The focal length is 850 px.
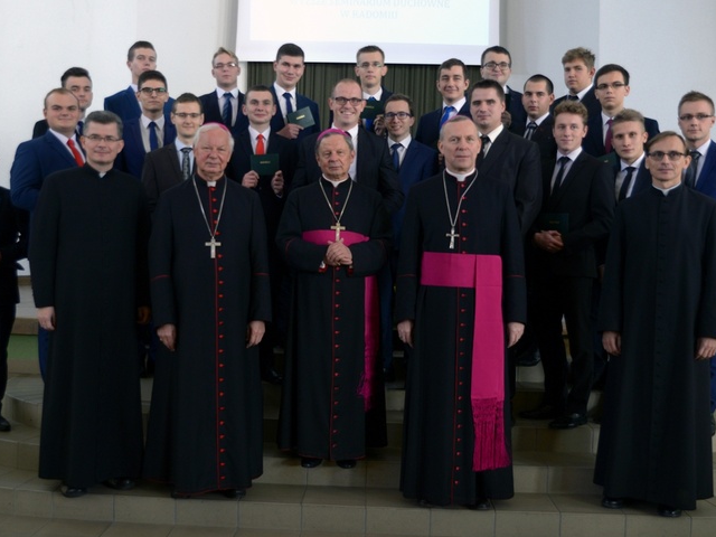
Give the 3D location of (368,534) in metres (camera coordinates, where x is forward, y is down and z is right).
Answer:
(4.02, 1.25, 0.05)

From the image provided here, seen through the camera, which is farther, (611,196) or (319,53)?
(319,53)

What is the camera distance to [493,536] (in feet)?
13.1

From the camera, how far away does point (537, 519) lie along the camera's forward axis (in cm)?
402

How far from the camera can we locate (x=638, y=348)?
405cm

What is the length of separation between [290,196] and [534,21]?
21.5 ft

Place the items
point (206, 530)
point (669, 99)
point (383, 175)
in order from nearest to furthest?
point (206, 530) → point (383, 175) → point (669, 99)

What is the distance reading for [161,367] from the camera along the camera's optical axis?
13.3 feet

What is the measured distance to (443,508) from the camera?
13.3 feet

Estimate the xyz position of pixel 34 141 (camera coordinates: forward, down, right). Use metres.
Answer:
(4.79, -0.72, -1.83)

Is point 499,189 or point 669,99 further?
point 669,99

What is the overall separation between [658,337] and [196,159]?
234 centimetres

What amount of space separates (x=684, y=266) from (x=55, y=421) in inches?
119

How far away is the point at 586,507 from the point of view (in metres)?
4.11

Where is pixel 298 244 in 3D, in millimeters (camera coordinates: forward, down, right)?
(4222, -119, -297)

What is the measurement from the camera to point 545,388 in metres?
4.84

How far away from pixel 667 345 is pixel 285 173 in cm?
235

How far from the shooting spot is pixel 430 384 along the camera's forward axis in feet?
13.3

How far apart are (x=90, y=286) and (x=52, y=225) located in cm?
34

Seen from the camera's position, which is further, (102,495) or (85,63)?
(85,63)

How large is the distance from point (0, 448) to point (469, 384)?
259 cm

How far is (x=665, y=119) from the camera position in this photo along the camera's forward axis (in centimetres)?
900

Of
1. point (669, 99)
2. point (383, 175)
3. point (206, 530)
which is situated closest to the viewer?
point (206, 530)
